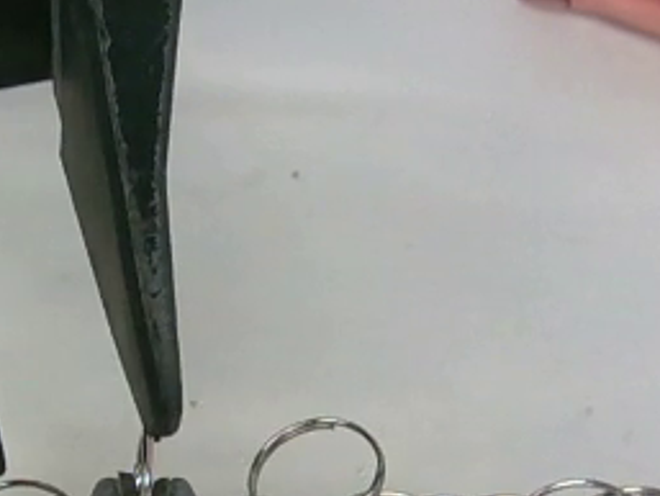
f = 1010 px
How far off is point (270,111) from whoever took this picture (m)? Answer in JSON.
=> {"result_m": 0.384}
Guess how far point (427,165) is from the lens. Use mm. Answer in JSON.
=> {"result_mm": 384}
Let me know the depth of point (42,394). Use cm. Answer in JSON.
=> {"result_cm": 29.3}
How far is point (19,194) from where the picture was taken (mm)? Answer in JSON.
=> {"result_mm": 336}
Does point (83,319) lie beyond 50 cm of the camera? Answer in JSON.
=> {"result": false}
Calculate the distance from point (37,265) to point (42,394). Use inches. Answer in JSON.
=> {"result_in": 1.9}
